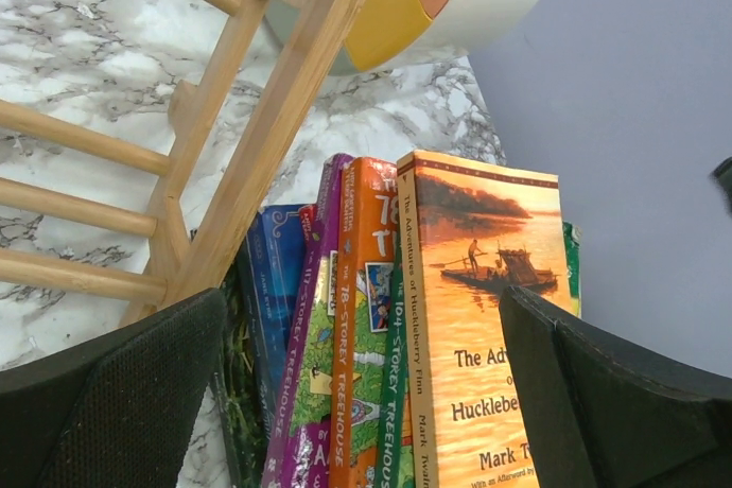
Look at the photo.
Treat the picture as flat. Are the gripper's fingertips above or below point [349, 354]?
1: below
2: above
2
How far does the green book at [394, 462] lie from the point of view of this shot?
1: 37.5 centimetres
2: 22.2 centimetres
2
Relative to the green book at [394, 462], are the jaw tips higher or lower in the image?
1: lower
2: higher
2
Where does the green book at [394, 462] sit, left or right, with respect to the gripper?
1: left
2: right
2
